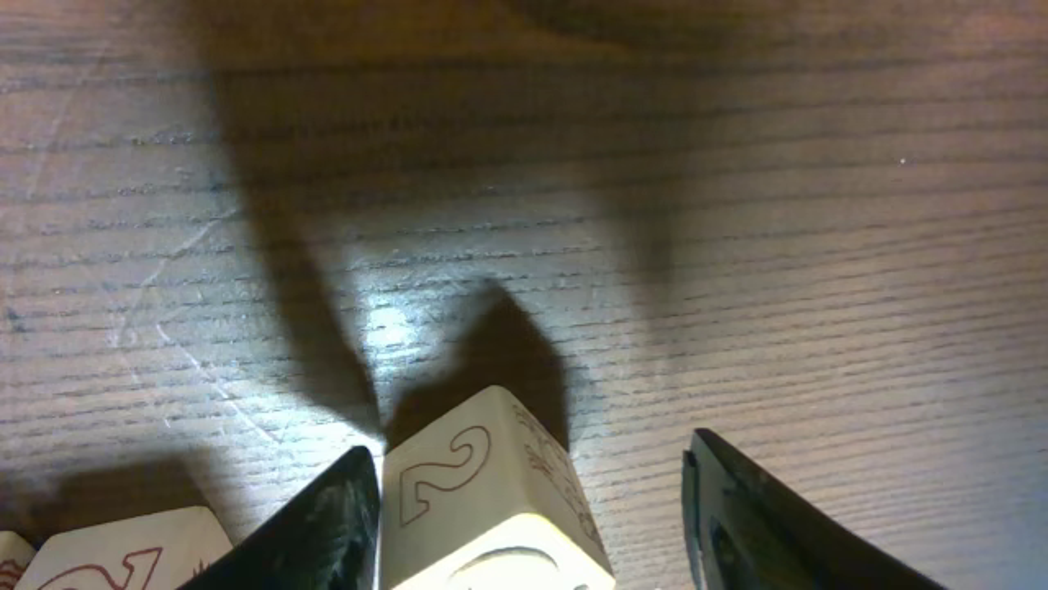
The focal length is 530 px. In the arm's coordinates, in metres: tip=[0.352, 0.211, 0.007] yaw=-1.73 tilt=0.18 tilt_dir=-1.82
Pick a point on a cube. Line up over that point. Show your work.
Cube: at (488, 526)
Going straight down, the gripper lands at: (517, 487)
Offset right in the picture ≈ -0.007 m
Offset up in the picture ≈ 0.006 m, ignoring height (the point only appears below the landing spot because of the viewpoint)
Picture right, in the arm's axes = (cos(yaw), sin(yaw)) = (cos(-1.73), sin(-1.73)) = (-0.159, -0.987)
Picture up, in the arm's axes = (-sin(yaw), cos(yaw)) = (0.987, -0.159)
Move = offset right * picture right + offset up * picture up = -0.007 * (-0.159, -0.987) + 0.006 * (0.987, -0.159) = (0.007, 0.006) m
New position = tip + move = (0.352, 0.211) + (0.007, 0.006) = (0.359, 0.217) m
Length of the move = sqrt(0.007^2 + 0.006^2) = 0.009 m
Lined up already (within 0.02 m)? 0.009 < 0.02, so yes
